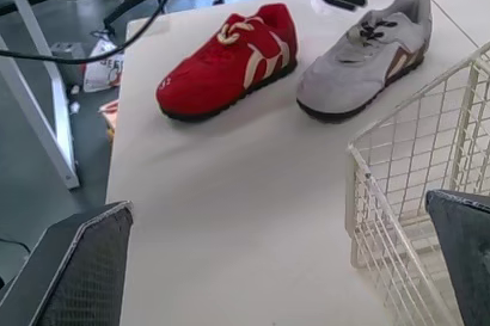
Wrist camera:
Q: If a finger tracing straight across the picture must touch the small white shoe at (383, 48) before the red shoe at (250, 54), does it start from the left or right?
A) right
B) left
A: A
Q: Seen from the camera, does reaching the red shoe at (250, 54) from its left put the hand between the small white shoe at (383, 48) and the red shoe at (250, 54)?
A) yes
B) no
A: B
